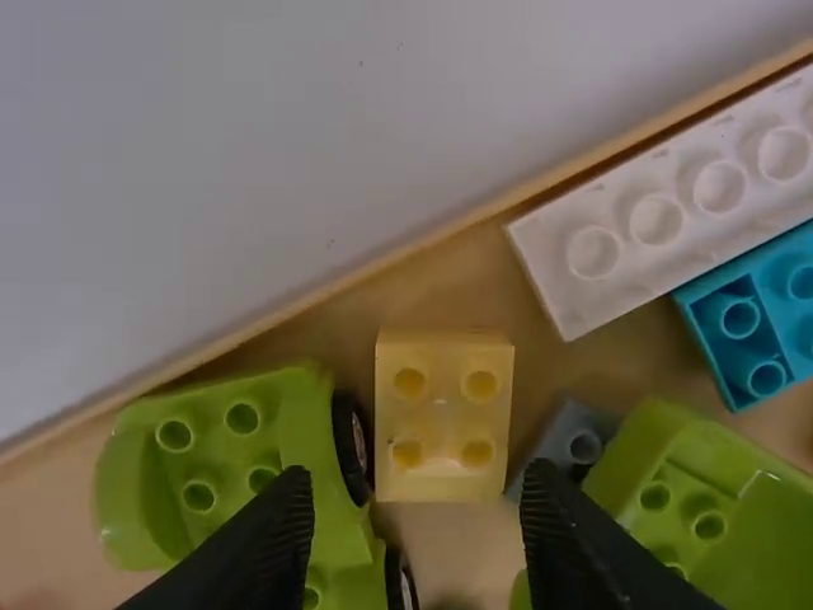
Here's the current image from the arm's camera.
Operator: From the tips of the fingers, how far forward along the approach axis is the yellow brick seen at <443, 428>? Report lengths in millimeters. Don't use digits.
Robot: Twenty-six millimetres.
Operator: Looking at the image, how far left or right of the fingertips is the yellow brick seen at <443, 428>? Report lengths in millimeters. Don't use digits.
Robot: Right six millimetres.
